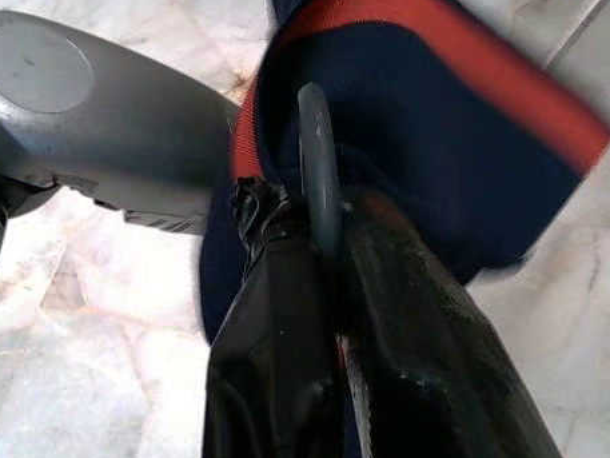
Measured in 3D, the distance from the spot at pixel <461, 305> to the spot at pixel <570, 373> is 81.1cm.
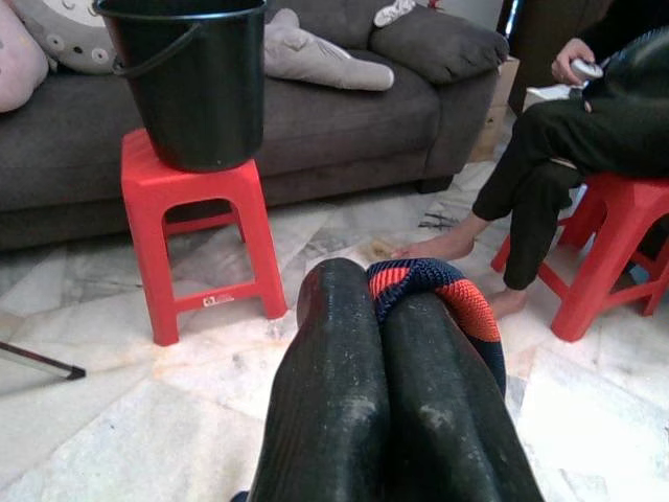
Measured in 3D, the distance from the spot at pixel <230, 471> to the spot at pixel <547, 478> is 62.8cm.
